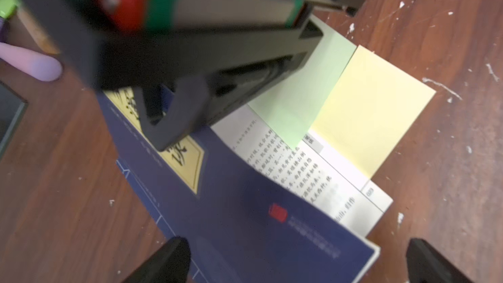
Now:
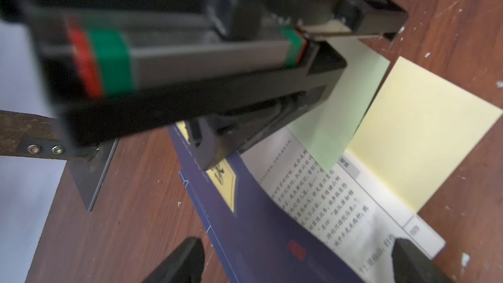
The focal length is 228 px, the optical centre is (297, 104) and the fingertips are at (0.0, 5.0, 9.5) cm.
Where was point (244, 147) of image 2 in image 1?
[214, 120]
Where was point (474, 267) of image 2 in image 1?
[407, 222]
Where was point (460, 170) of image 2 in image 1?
[397, 147]
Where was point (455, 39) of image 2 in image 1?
[393, 42]
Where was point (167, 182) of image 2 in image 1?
[93, 178]
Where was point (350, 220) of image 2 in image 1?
[315, 190]
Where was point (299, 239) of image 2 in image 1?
[281, 201]
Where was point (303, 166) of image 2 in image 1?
[269, 145]
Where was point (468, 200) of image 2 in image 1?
[402, 170]
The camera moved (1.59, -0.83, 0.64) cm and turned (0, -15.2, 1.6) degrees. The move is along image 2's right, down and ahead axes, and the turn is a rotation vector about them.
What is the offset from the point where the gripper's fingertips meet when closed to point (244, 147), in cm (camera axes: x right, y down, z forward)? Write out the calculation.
In image 1: (214, 120)
Lens distortion: small
Corrected for the turn = (214, 120) rotated by (0, 15.2, -1.6) degrees = (278, 120)
Disparity in x = 278 - 244 = 34 px
Pixels from centre = 278 - 297 = -19 px
Depth = (focal length * move right - pixels from centre * move ahead) / disparity = (228 * 1.59 - (-19) * 0.64) / 34 = (362.52 - (-12.16)) / 34 = 374.68 / 34 = 11.0 cm
Right of the camera = (x - centre x) * depth / focal length = (244 - 297) * 11.0 / 228 = -2.6 cm
Down from the camera = (y - centre y) * depth / focal length = (147 - 104) * 11.0 / 228 = 2.1 cm
From the fingertips = (right, down, depth) - fingertips = (-2.6, 2.1, 11.0) - (0.0, 5.0, 9.5) = (-2.6, -2.9, 1.5) cm
Between the fingers? no
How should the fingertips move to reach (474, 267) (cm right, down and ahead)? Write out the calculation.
In image 1: (407, 222)
Lens distortion: small
Corrected for the turn = (407, 222) rotated by (0, 15.2, -1.6) degrees = (499, 240)
Disparity in y = 240 - 267 = -27 px
Pixels from centre = 240 - 104 = 136 px
Depth = (focal length * move down - pixels from centre * move ahead) / disparity = (228 * (-0.83) - 136 * 0.64) / (-27) = (-189.24 - 87.04) / (-27) = -276.28 / (-27) = 10.2 cm
Right of the camera ≈ 8.0 cm
Down from the camera ≈ 6.8 cm
From the fingertips = (right, down, depth) - fingertips = (8.0, 6.8, 10.2) - (0.0, 5.0, 9.5) = (8.0, 1.8, 0.7) cm
Between the fingers? no
